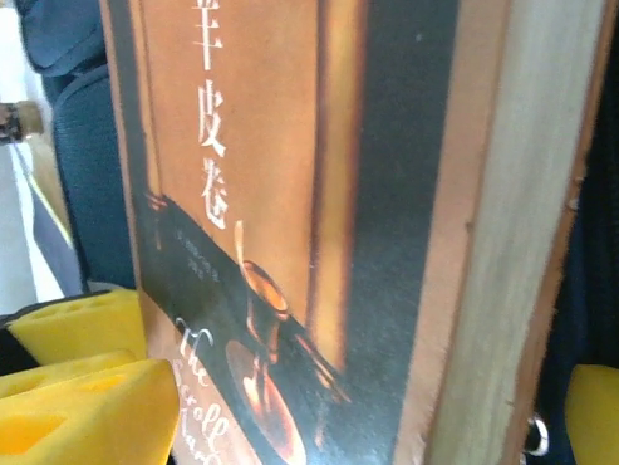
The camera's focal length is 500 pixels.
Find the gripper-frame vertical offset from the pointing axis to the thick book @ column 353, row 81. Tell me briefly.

5.9 centimetres up.

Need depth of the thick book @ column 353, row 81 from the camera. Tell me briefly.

Looks like 6.4 centimetres.

